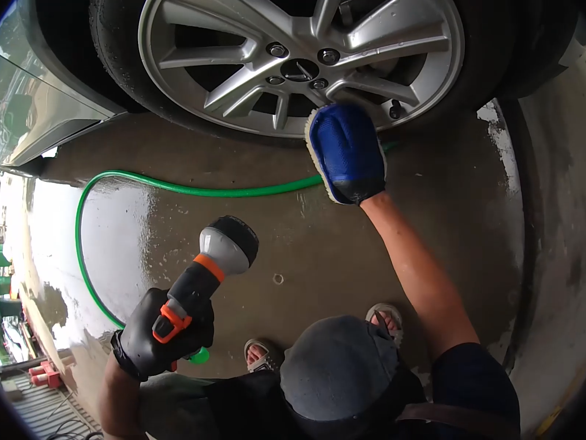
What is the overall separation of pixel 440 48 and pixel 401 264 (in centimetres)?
36.2

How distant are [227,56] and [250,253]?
0.263 meters

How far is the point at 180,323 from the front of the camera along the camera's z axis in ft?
0.530

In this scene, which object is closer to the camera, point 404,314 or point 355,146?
point 355,146

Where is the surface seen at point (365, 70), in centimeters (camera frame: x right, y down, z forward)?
(11.8, -23.6, 28.9)

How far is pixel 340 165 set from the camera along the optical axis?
396 millimetres

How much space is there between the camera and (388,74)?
11.97 inches

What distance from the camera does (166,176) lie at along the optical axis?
658 millimetres

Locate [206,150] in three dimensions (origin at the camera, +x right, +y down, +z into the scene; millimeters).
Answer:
(-261, -205, 622)

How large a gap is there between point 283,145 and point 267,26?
36.8 centimetres

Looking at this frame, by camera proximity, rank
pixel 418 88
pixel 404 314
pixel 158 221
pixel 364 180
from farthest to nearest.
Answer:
pixel 158 221
pixel 404 314
pixel 364 180
pixel 418 88

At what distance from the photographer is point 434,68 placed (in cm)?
22.5

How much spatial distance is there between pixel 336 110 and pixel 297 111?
0.106 meters

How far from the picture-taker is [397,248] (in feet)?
1.255

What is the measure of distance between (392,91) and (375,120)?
8.7cm

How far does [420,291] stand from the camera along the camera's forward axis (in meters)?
0.348

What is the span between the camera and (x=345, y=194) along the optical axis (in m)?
0.413

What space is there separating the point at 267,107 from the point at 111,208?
769mm

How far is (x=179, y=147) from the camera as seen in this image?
0.637 metres

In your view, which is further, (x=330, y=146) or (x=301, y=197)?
(x=301, y=197)

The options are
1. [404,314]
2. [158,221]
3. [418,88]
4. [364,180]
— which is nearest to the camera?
[418,88]

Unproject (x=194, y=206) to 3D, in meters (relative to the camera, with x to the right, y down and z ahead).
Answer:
(-0.295, -0.035, 0.629)
